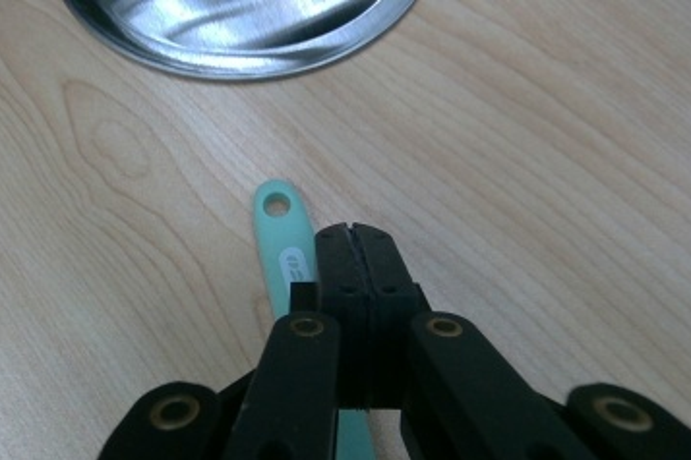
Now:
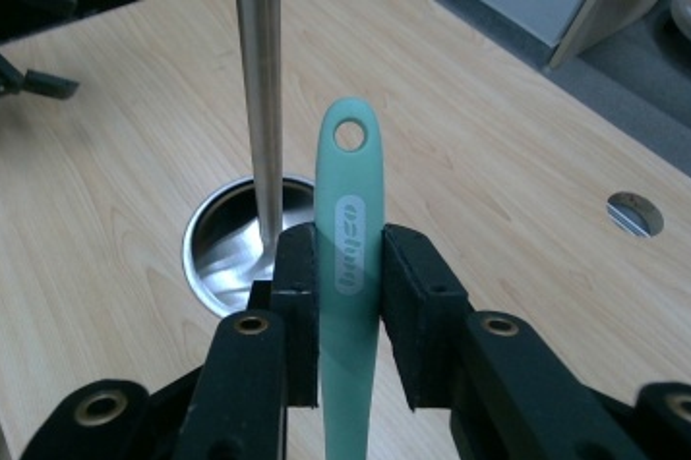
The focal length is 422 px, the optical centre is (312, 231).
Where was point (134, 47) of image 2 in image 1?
out of view
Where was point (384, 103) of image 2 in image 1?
out of view
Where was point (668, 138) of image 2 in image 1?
out of view
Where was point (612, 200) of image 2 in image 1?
out of view
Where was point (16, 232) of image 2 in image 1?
out of view
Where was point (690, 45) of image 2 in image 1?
out of view
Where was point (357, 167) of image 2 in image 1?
moved
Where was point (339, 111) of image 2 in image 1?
moved
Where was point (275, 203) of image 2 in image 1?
out of view
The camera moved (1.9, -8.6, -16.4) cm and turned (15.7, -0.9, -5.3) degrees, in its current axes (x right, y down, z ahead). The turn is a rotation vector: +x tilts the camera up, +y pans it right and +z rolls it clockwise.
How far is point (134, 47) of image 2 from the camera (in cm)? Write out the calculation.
Same point in image 1: out of view, so can't triangulate
Depth ~ 47.8 cm
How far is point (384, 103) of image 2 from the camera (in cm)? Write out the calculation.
Same point in image 1: out of view, so can't triangulate
Depth ~ 44.4 cm
